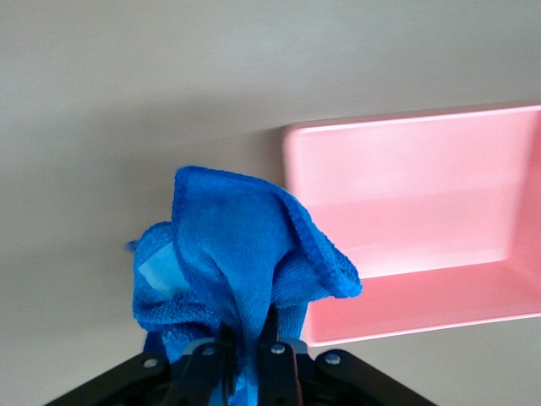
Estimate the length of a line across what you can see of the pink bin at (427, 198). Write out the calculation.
Actual size ≈ 24.6 cm
Edge pixels: (410, 114), (429, 329)
Size in the image = √((429 − 410)² + (329 − 114)²) = 216 px
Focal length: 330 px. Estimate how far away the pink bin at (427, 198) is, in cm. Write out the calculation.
Depth = focal length × actual size / size in the image = 330 × 24.6 / 216 = 37.6 cm
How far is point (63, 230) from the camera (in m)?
0.39
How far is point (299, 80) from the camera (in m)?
0.35
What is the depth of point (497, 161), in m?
0.40
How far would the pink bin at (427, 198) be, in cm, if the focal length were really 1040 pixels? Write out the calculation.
Depth = focal length × actual size / size in the image = 1040 × 24.6 / 216 = 118.4 cm
